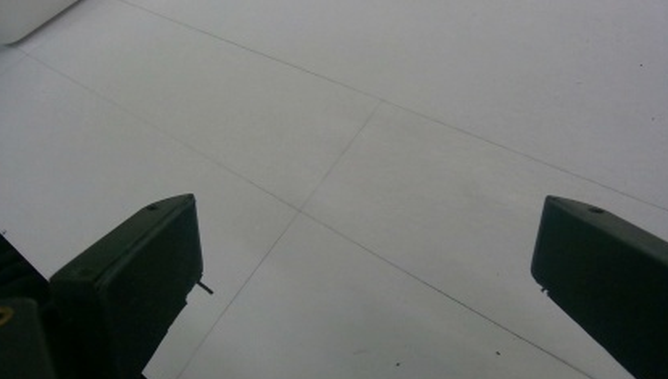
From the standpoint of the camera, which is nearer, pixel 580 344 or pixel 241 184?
pixel 580 344

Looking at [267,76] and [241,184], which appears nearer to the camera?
[241,184]

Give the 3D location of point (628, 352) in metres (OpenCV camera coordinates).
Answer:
(0.061, 0.034, 0.072)

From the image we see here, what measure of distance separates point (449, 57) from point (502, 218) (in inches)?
4.83

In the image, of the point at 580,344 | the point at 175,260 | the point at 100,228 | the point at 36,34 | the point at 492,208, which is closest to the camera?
the point at 175,260

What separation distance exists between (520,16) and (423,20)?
69 mm

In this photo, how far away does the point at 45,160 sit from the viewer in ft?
0.80

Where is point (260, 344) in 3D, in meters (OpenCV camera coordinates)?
(-0.036, 0.075, 0.169)

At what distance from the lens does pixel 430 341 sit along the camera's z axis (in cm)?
16.0

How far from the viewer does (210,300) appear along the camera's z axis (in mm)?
183

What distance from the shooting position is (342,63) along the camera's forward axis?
25.2cm

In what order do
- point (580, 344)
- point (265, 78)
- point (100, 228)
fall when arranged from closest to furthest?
point (580, 344) < point (100, 228) < point (265, 78)

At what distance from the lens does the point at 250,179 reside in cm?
21.5

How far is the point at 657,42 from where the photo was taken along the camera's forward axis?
22.5 cm

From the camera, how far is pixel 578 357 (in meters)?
0.15

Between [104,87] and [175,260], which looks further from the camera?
[104,87]

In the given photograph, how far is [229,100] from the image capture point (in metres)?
0.25

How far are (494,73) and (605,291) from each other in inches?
7.45

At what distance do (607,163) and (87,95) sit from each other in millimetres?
356

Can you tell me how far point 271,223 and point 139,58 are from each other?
19.7 centimetres

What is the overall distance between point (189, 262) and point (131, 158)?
7.30 inches

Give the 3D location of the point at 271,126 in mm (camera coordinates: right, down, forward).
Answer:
(-41, -42, 233)

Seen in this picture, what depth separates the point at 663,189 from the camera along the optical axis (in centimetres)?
17.9
